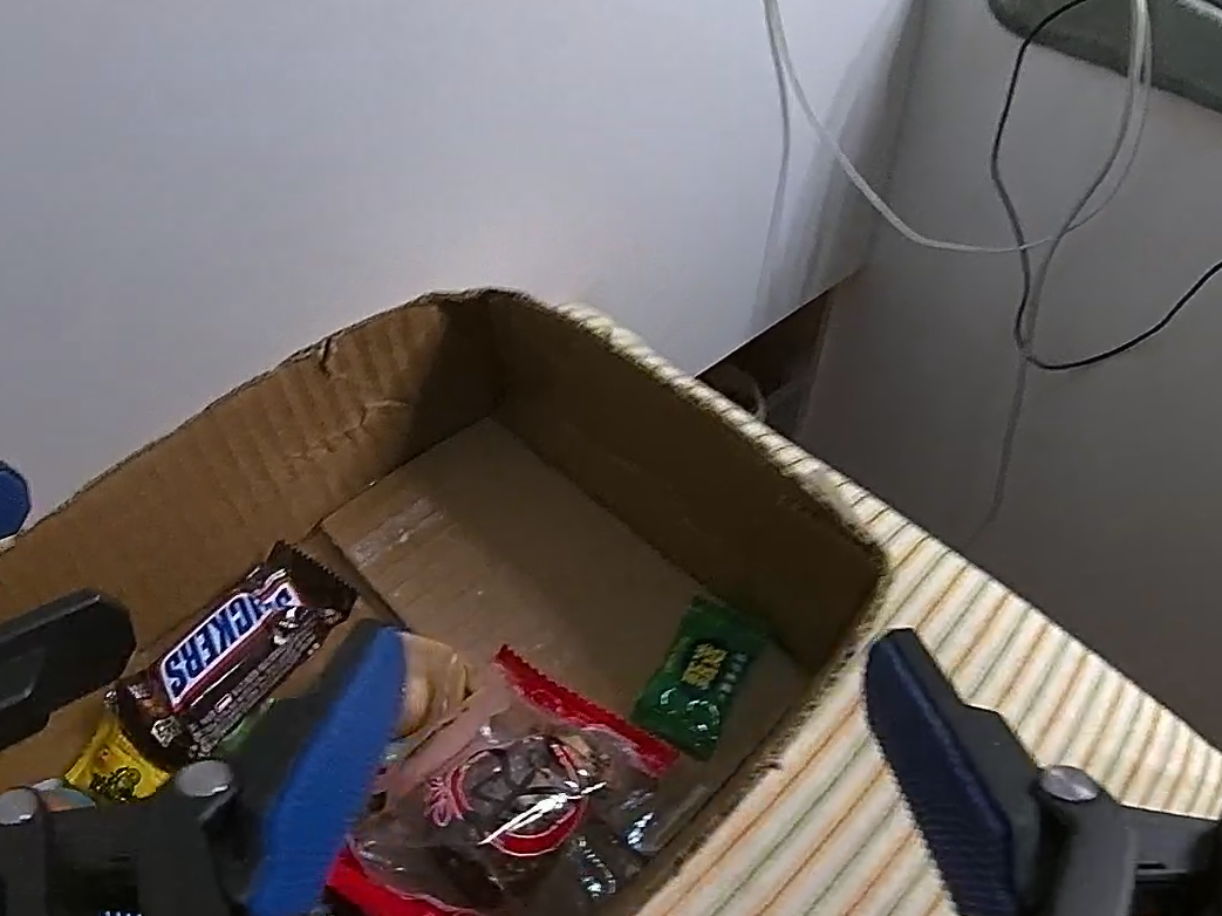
Input: I'm about to grab the green pack located at (685, 701). How wide is it? In inches, please.
Output: The green pack located at (685, 701): about 0.9in.
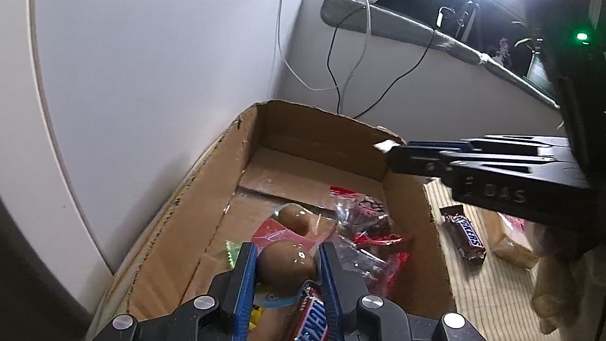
Input: I'm about to grab the brown egg located at (284, 265). How wide is it? In inches, please.
Output: The brown egg located at (284, 265): about 0.9in.
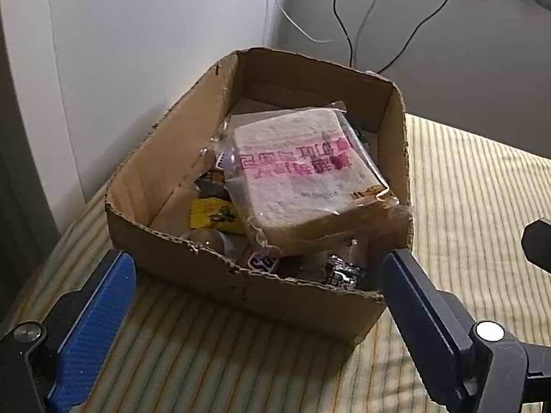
Input: I'm about to grab the bagged bread located at (305, 185). How wide is it? In inches, please.
Output: The bagged bread located at (305, 185): about 3.6in.
